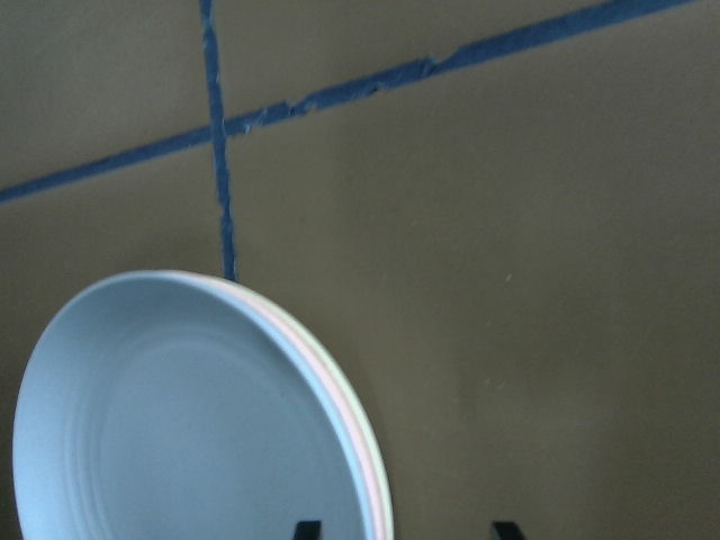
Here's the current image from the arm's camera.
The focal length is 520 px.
Question: What distance is the surface at (478,228) from the camera at? Answer in inches. Number only.
Answer: 9.1

Question: Tell me if the surface at (311,289) is nearer to the camera than 7 inches.
Answer: No

Question: How far off is the surface at (404,32) from whoever took this picture? Answer in inches. Number only.
Answer: 9.7

Question: which one closer to camera, the surface at (533,155) or the surface at (182,233)?
Answer: surface at (533,155)

Question: In terms of distance to the camera, which is greater: the surface at (435,170) or the surface at (244,80)?
Answer: surface at (244,80)

